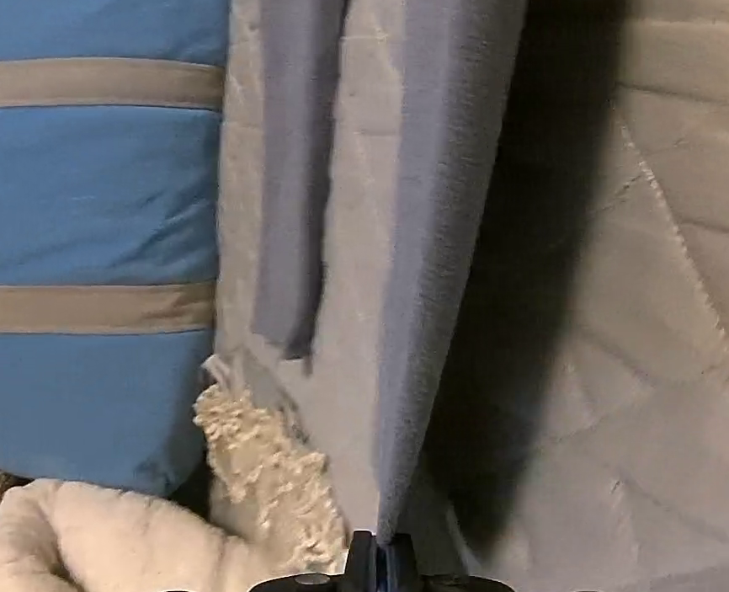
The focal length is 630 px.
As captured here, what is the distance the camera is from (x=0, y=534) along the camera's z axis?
0.454 m

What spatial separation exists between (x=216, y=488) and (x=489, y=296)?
47.5cm

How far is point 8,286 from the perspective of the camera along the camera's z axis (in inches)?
19.83

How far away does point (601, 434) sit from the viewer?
152 mm

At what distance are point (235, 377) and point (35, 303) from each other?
7.85 inches

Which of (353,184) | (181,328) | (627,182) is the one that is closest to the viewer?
(627,182)

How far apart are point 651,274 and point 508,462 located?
8.2 cm

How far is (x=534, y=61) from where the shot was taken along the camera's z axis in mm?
167

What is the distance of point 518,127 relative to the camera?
177mm

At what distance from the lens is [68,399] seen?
52.5 cm

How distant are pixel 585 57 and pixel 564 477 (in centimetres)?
11.6

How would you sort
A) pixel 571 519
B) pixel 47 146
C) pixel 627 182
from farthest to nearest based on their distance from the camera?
1. pixel 47 146
2. pixel 571 519
3. pixel 627 182

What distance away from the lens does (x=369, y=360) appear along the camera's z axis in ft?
0.922

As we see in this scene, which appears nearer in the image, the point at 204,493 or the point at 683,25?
the point at 683,25

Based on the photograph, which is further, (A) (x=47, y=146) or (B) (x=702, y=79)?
(A) (x=47, y=146)

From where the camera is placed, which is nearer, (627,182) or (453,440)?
(627,182)

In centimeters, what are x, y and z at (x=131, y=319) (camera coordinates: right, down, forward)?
(-20.6, 1.6, 52.8)

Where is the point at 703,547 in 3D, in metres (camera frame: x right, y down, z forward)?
(0.078, 0.054, 0.118)

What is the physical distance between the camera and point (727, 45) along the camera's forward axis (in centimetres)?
10.9

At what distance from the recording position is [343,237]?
0.997 feet

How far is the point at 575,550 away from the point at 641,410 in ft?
0.164

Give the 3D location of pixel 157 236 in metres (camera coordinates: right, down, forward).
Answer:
(-0.179, -0.056, 0.523)

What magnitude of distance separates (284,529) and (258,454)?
3.26 inches
